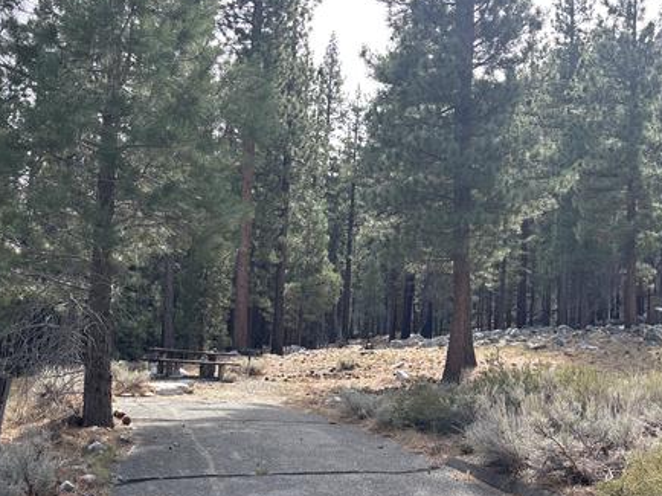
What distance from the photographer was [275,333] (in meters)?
30.1

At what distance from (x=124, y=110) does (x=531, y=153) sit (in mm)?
9065

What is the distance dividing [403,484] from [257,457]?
209 cm

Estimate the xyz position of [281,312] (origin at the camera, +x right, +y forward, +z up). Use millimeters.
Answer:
(-2161, 30593, -2849)

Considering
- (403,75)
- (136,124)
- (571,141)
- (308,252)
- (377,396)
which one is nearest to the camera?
(136,124)

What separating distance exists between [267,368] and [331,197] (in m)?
29.4

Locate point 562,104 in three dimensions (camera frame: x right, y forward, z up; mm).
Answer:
(11657, 35002, 7183)

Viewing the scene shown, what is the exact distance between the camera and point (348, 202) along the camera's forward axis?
4531 centimetres

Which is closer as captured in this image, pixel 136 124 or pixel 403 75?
pixel 136 124

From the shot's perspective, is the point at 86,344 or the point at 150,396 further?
the point at 150,396

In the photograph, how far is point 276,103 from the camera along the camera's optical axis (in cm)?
1121

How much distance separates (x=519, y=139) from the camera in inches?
584

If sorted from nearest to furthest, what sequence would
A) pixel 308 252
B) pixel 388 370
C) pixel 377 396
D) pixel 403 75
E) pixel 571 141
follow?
pixel 377 396 < pixel 403 75 < pixel 388 370 < pixel 571 141 < pixel 308 252

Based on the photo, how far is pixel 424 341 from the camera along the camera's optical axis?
1336 inches

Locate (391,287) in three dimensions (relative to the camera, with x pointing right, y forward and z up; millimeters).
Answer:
(4314, 49139, -2855)

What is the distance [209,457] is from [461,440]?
2975 mm

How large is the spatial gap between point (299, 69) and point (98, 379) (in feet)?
76.0

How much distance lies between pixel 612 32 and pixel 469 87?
16.2 metres

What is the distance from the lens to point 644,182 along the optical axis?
27768 mm

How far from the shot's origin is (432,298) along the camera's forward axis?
4570 cm

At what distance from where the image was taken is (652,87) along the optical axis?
27.7 m

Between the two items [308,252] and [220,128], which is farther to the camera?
[308,252]

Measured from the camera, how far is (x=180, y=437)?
30.6ft
